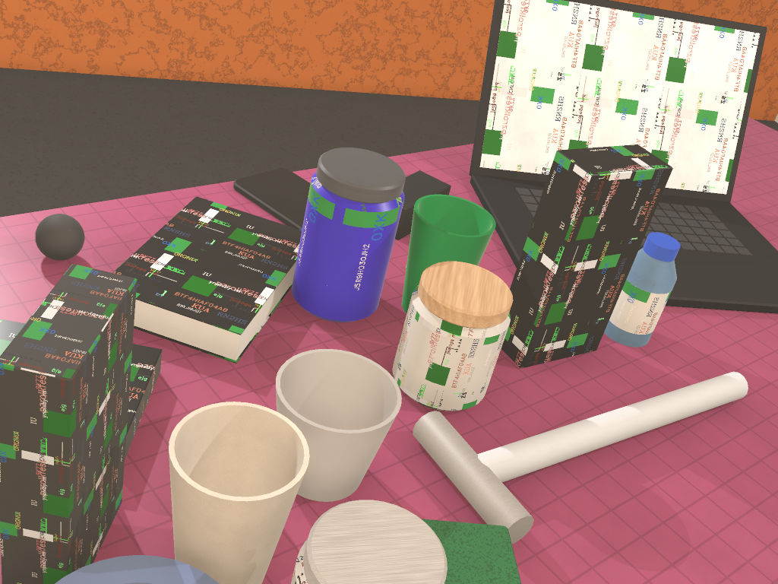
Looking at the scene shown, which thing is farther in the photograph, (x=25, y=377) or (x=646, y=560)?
(x=646, y=560)

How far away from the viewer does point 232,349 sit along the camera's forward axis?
27.94 inches

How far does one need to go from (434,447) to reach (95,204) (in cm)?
42.5

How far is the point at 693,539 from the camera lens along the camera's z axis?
2.155 feet

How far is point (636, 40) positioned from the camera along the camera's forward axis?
1.085 metres

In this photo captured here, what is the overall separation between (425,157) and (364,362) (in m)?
0.537

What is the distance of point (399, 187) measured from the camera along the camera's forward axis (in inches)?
28.85

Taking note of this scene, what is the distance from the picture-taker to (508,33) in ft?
3.425

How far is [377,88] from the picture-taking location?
11.357ft

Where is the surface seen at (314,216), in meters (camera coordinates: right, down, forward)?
(-0.061, -0.062, 0.742)

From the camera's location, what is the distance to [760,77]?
13.347 ft

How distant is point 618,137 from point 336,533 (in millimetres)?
778

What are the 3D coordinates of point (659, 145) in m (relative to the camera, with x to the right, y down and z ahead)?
(0.337, -0.182, 1.126)

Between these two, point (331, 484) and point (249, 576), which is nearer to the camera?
point (249, 576)

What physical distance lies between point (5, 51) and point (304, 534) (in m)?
2.794

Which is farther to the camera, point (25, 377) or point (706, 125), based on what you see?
point (706, 125)

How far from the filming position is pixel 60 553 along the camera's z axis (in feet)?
1.542
